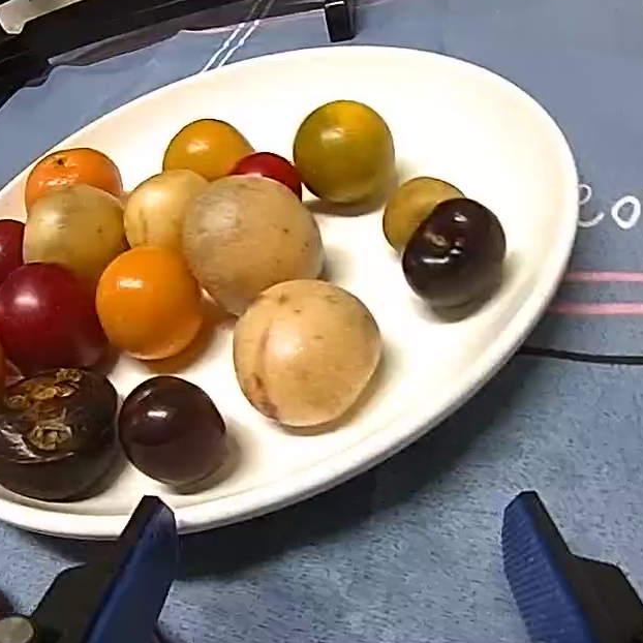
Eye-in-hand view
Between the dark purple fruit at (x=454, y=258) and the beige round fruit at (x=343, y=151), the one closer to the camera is the dark purple fruit.
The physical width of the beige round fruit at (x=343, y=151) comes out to 3.6 centimeters.
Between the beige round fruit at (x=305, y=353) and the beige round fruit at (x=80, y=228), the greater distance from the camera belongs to the beige round fruit at (x=80, y=228).
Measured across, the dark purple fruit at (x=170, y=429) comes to 2.9 centimeters.
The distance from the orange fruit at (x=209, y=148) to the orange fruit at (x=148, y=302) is 8.3 centimeters.
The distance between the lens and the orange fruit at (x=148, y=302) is 18.3 centimeters.
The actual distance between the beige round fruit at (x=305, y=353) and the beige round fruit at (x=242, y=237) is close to 4.7 centimeters.
